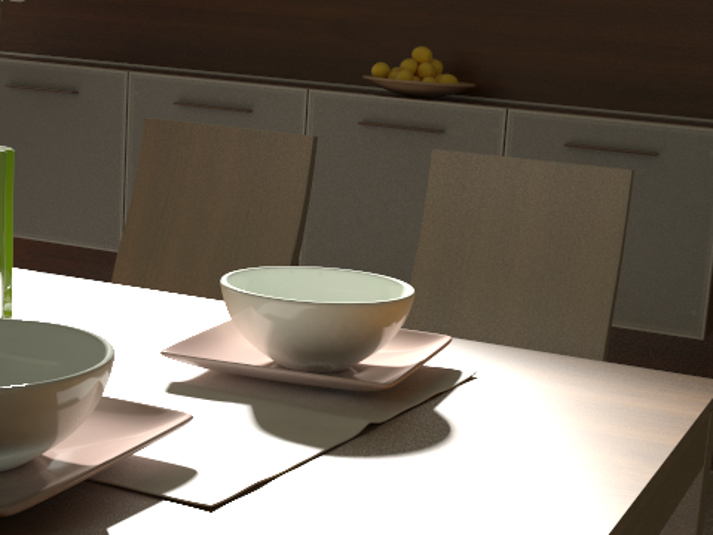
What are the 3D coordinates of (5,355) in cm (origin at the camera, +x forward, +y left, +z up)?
(130, 34, -9)

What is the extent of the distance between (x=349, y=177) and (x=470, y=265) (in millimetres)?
1663

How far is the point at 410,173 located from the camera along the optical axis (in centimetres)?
379

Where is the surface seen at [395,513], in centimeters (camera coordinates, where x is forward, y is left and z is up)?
(115, -3, -22)

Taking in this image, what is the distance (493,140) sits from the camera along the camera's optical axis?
368 centimetres

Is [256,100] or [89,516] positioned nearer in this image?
[89,516]

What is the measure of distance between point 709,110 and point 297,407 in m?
2.63

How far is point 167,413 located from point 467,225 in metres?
1.07

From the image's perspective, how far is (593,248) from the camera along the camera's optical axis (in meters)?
2.18

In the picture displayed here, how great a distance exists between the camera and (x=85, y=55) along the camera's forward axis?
4.61 meters

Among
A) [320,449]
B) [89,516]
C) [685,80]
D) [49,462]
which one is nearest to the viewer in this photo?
[89,516]

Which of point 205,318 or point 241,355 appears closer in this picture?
point 241,355

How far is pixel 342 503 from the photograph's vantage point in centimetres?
117

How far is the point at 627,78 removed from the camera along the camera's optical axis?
3.84m

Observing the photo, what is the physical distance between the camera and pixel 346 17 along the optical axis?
4189 mm

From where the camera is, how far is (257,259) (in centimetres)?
239

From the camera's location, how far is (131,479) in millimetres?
1197

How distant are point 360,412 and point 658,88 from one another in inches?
103

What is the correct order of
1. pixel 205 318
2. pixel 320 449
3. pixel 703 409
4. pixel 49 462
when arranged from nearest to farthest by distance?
1. pixel 49 462
2. pixel 320 449
3. pixel 703 409
4. pixel 205 318

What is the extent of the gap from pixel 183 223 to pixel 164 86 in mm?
1721

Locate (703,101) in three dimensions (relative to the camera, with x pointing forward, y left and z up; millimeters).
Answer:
(3753, -1002, 480)

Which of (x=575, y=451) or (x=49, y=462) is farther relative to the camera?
(x=575, y=451)

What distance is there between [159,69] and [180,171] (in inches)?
82.4
